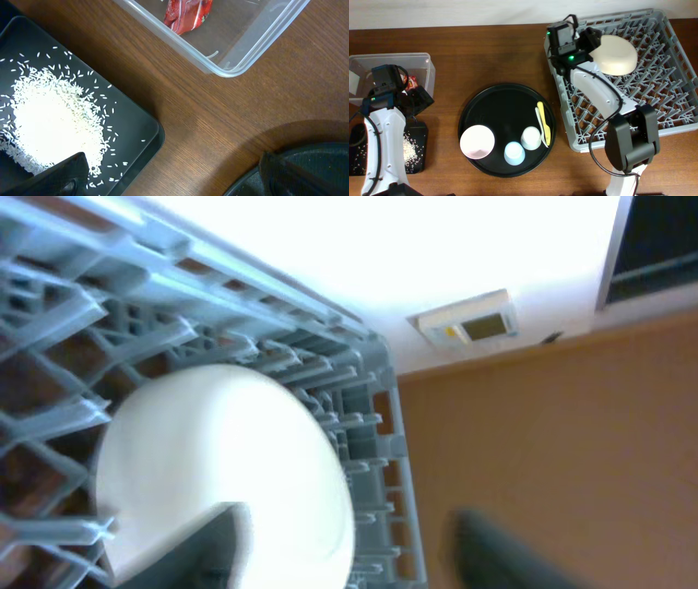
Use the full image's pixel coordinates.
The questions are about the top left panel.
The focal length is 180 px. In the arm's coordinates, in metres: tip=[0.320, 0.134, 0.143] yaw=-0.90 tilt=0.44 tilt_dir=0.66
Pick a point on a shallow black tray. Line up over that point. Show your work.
Shallow black tray: at (138, 135)
Going straight down, the gripper lands at: (173, 120)
Gap right in the picture ≈ -0.049 m
Gap up in the picture ≈ -0.021 m
Picture right, in the arm's axes = (cos(yaw), sin(yaw)) = (cos(-0.90), sin(-0.90)) = (0.622, -0.783)
Picture up, in the arm's axes = (-sin(yaw), cos(yaw)) = (0.783, 0.622)
Move = gap right · picture right + gap up · picture up = -0.049 · (0.622, -0.783) + (-0.021) · (0.783, 0.622) = (-0.047, 0.025) m
Target = tip + move = (0.320, 0.134) + (-0.047, 0.025) = (0.273, 0.159) m
Length of the move = √((-0.047)² + 0.025²) = 0.053 m
Lined up before the move (within 0.02 m)? 0.053 ≥ 0.02, so no
